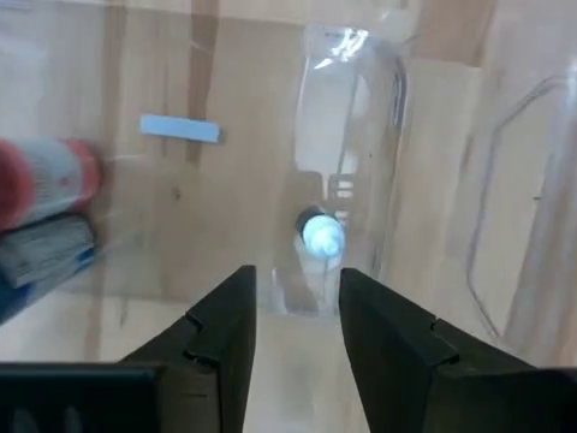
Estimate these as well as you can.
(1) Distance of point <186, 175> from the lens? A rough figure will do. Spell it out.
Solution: Eight inches
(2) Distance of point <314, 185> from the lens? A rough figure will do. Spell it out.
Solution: Eight inches
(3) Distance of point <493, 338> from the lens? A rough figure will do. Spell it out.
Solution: Nine inches
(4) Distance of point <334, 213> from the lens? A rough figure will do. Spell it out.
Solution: Eight inches
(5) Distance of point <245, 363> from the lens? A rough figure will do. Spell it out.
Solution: Three inches
